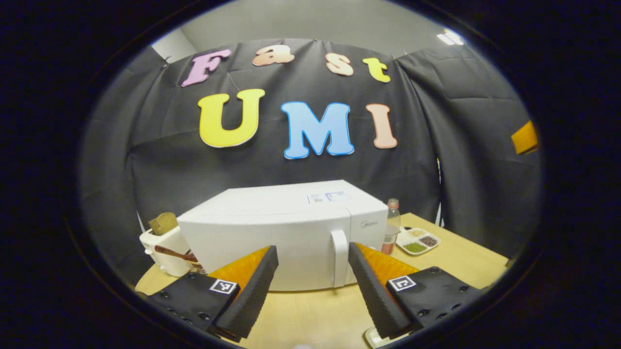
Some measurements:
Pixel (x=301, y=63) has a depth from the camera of 67 centimetres.
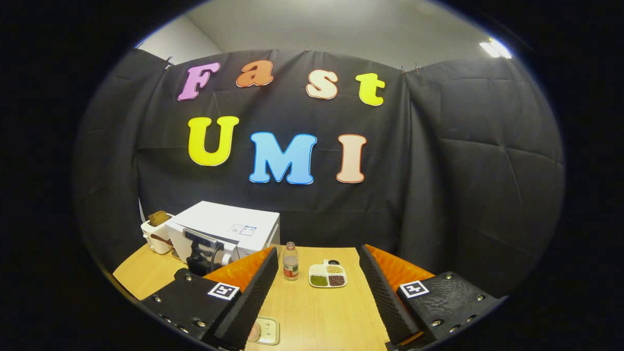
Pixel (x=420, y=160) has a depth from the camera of 70 centimetres.
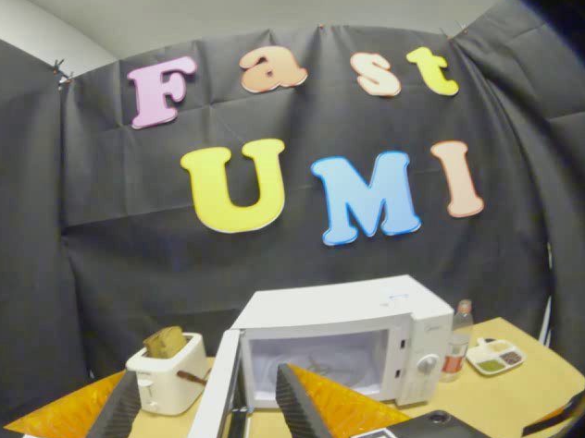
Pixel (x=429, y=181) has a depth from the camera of 99 centimetres.
